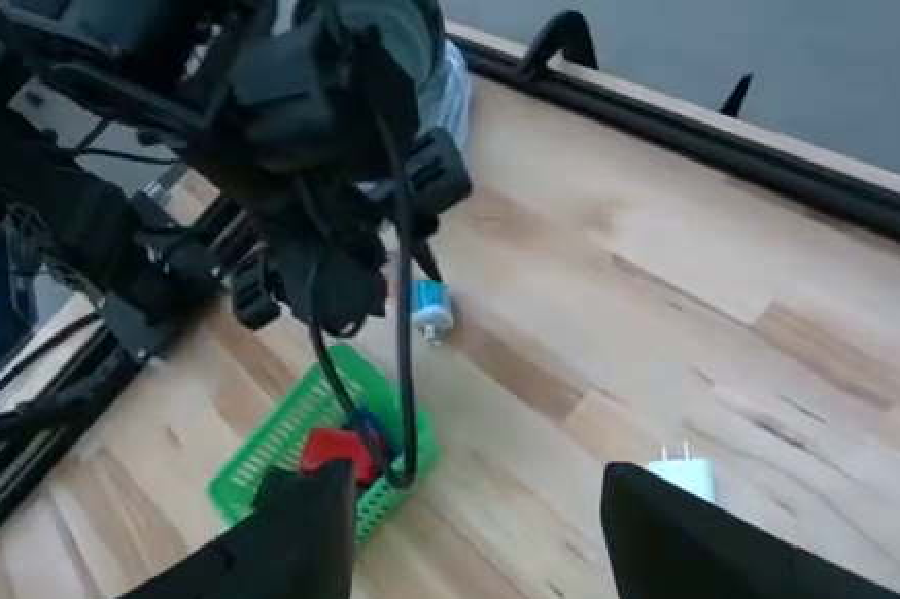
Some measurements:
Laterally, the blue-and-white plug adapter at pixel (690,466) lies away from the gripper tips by 14.9 centimetres right.
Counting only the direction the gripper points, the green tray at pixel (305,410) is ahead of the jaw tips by 37.3 centimetres.
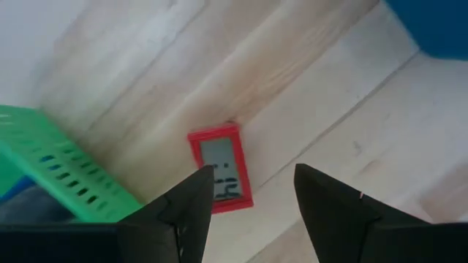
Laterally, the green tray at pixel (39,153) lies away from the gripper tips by 12.4 centimetres left.
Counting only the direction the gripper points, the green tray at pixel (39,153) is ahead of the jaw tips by 2.7 centimetres.
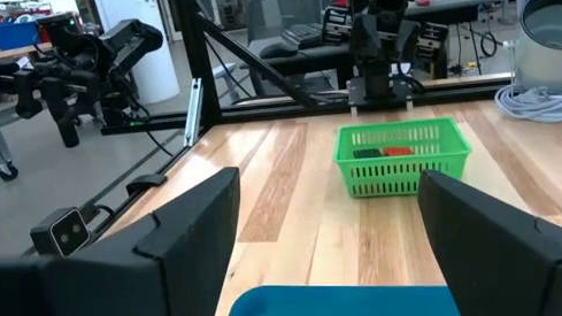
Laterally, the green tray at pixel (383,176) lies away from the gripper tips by 9.1 centimetres right.
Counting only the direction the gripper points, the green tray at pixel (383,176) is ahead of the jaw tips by 28.8 centimetres.
